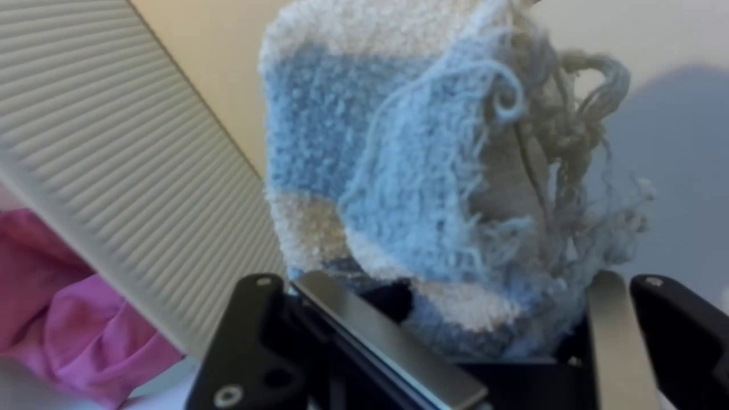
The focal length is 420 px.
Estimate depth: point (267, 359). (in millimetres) 82 mm
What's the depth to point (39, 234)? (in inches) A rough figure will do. 11 in
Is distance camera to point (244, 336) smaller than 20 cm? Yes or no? yes
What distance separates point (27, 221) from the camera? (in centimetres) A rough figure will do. 28 cm
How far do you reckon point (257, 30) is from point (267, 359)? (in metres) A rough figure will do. 0.25 m
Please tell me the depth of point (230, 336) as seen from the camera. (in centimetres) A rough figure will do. 9 cm
